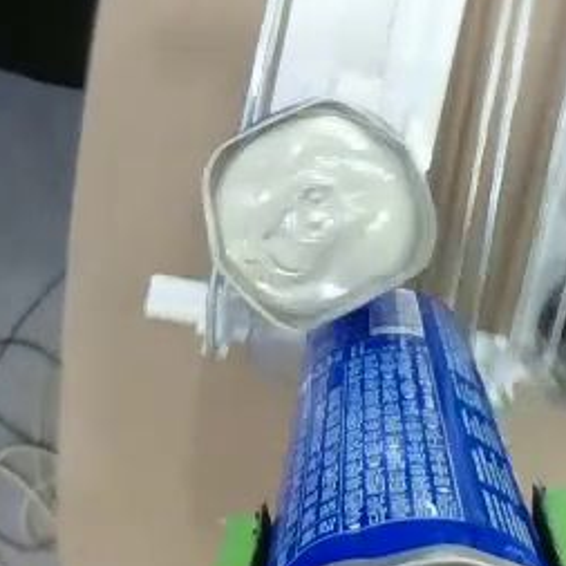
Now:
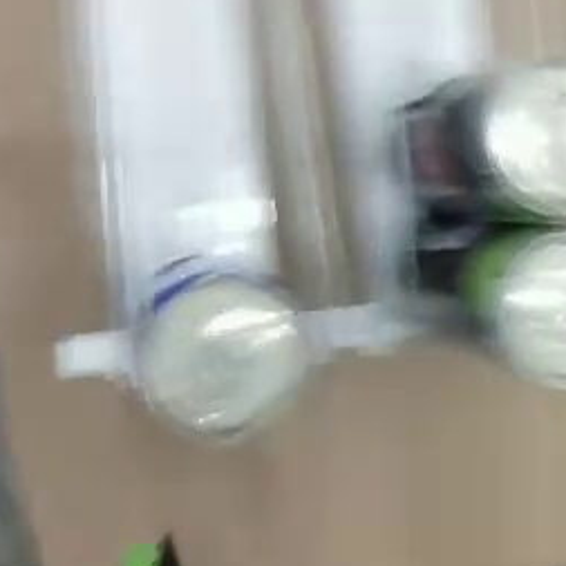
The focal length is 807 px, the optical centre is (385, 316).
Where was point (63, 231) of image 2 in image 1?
[190, 159]
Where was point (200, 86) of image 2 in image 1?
[387, 41]
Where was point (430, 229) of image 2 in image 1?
out of view
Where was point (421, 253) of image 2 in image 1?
out of view
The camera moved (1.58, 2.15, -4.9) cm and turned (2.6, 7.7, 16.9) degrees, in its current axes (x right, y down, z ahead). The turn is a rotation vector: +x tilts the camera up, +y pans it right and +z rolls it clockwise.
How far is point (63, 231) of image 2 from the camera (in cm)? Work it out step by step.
Same point in image 1: (190, 159)
Lens distortion: too large to triangulate
Estimated depth ≈ 35.2 cm
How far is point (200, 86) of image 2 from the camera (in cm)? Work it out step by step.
Same point in image 1: (387, 41)
Lens distortion: too large to triangulate
Estimated depth ≈ 35.5 cm
